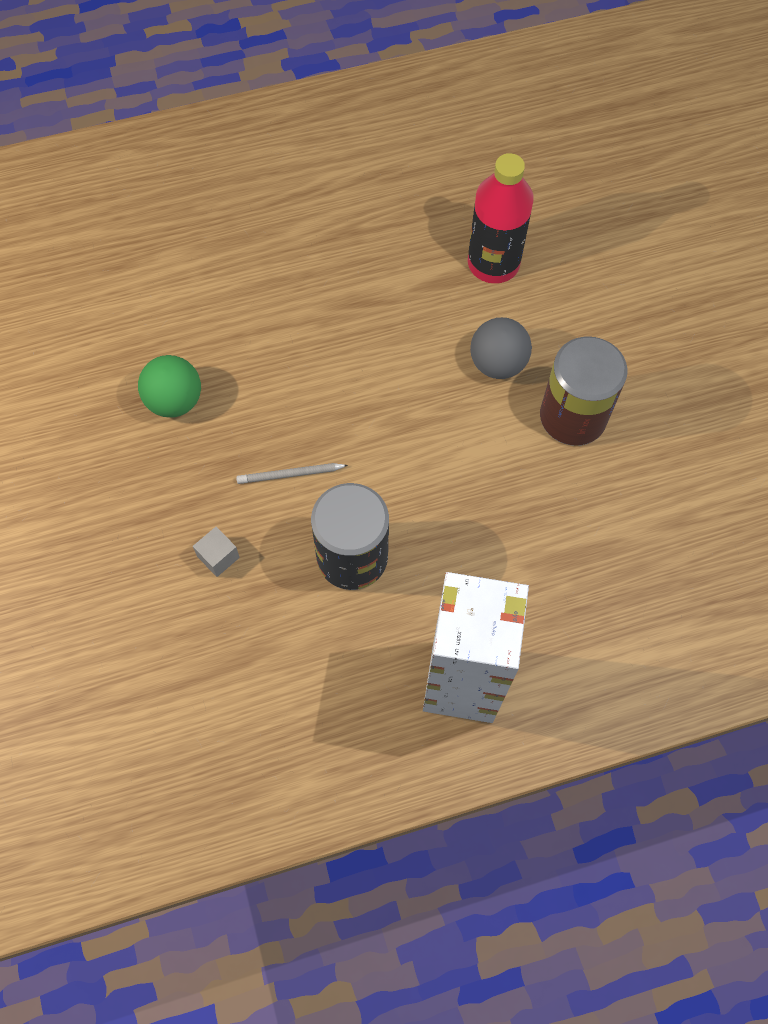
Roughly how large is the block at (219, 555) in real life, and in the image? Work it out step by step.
Physical size ≈ 4.0 cm
Edges: (204, 537), (229, 566)
Apparent size = √((229 − 204)² + (566 − 537)²) = 38 px
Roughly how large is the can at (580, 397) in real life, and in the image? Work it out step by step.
Physical size ≈ 12.2 cm
Edges: (565, 443), (600, 338)
Apparent size = √((600 − 565)² + (443 − 338)²) = 111 px
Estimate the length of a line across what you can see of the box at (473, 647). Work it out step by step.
Physical size ≈ 6.9 cm
Edges: (434, 641), (519, 655)
Apparent size = √((519 − 434)² + (655 − 641)²) = 86 px
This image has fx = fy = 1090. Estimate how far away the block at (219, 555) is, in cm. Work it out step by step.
Distance from the camera = focal length × physical size ÷ apparent size = 1090 × 4.0 ÷ 38 = 114.7 cm
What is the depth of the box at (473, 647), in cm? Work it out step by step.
Distance from the camera = focal length × physical size ÷ apparent size = 1090 × 6.9 ÷ 86 = 87.5 cm
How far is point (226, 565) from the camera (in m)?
1.117
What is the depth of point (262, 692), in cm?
107.5
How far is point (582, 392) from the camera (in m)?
1.082
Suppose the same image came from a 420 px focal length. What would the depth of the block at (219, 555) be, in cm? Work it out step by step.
Distance from the camera = focal length × physical size ÷ apparent size = 420 × 4.0 ÷ 38 = 44.2 cm
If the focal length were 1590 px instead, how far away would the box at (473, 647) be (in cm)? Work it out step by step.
Distance from the camera = focal length × physical size ÷ apparent size = 1590 × 6.9 ÷ 86 = 127.6 cm
